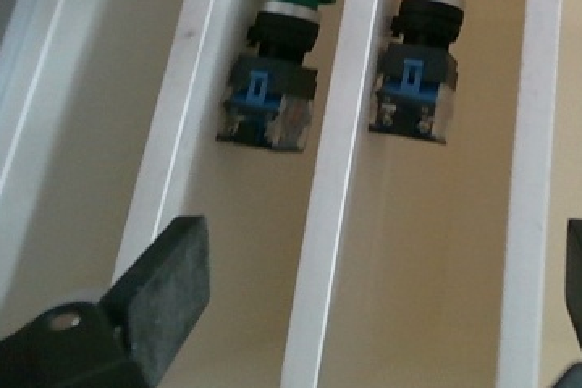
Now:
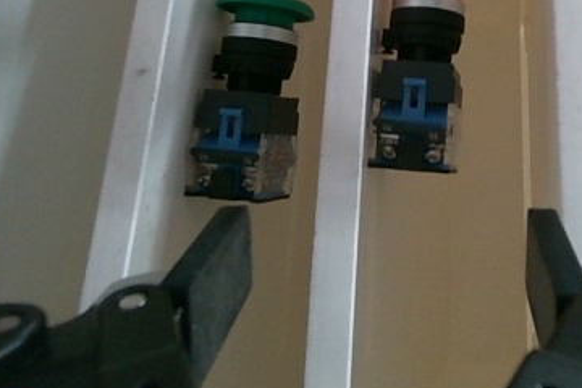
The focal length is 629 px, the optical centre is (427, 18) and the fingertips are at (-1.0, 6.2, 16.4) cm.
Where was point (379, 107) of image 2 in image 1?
[382, 81]
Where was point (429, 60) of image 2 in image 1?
[428, 46]
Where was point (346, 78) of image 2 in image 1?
[352, 55]
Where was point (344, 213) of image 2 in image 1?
[339, 169]
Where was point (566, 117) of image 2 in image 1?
[524, 99]
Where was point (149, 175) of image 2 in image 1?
[189, 119]
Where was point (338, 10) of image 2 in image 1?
out of view
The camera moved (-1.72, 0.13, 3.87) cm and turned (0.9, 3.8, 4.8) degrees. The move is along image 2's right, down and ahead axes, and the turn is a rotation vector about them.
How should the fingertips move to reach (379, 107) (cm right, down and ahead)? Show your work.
Match in image 1: (382, 81)
Lens distortion: small
Corrected for the turn = (382, 81) rotated by (-0.9, -3.8, -4.8) degrees = (346, 97)
Shift in x = 346 − 379 = -33 px
Pixels from centre = 346 − 427 = -81 px
Depth = (focal length × move right − pixels from centre × move ahead) ÷ shift = (629 × (-1.72) − (-81) × 3.87) ÷ (-33) = (-1081.88 − (-313.47)) ÷ (-33) = -768.41 ÷ (-33) = 23.3 cm
Right of the camera = (x − centre x) × depth ÷ focal length = (379 − 427) × 23.3 ÷ 629 = -1.8 cm
Down from the camera = (y − centre y) × depth ÷ focal length = (107 − 18) × 23.3 ÷ 629 = 3.3 cm
Offset = (right, down, depth) − fingertips = (-1.8, 3.3, 23.3) − (-1.0, 6.2, 16.4) = (-0.8, -2.9, 6.9) cm
Between the fingers? no
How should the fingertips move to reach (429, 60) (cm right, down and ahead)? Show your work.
Match in image 1: (428, 46)
Lens distortion: small
Corrected for the turn = (428, 46) rotated by (-0.9, -3.8, -4.8) degrees = (389, 58)
Shift in x = 389 − 429 = -40 px
Pixels from centre = 389 − 427 = -38 px
Depth = (focal length × move right − pixels from centre × move ahead) ÷ shift = (629 × (-1.72) − (-38) × 3.87) ÷ (-40) = (-1081.88 − (-147.06)) ÷ (-40) = -934.82 ÷ (-40) = 23.4 cm
Right of the camera = (x − centre x) × depth ÷ focal length = (429 − 427) × 23.4 ÷ 629 = 0.1 cm
Down from the camera = (y − centre y) × depth ÷ focal length = (60 − 18) × 23.4 ÷ 629 = 1.6 cm
Offset = (right, down, depth) − fingertips = (0.1, 1.6, 23.4) − (-1.0, 6.2, 16.4) = (1.1, -4.6, 7.0) cm
Between the fingers? no
